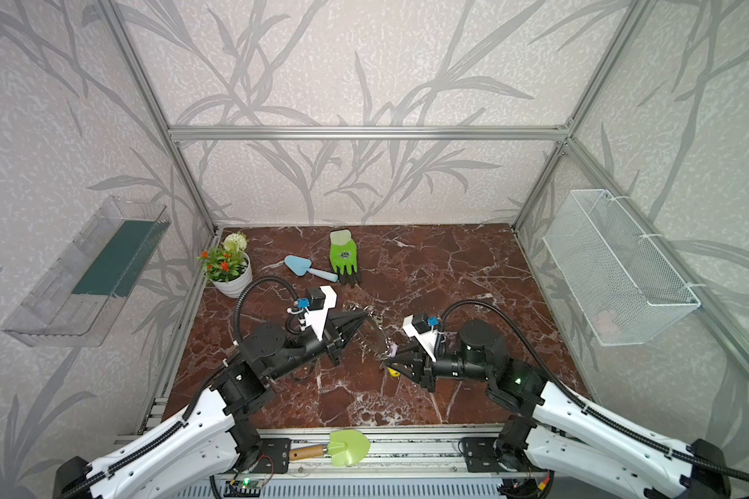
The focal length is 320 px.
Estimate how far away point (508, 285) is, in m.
1.065
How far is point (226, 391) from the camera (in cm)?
51.8
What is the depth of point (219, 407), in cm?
49.8
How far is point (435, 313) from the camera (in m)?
1.001
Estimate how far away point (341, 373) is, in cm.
88.2
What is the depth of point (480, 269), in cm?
110.7
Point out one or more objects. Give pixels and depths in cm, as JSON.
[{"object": "green shovel wooden handle", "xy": [344, 448], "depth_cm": 75.1}, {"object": "green work glove", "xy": [343, 251], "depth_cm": 113.8}, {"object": "right wiring bundle", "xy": [521, 494], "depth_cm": 73.6}]
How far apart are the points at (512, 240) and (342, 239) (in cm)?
62.9
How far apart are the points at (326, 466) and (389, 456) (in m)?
0.151
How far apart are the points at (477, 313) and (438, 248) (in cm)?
28.3
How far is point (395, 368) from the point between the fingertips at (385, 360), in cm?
2.6
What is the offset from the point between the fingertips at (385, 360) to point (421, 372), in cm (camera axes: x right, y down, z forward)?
6.5, 0.6, -5.0
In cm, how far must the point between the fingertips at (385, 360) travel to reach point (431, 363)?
10.9
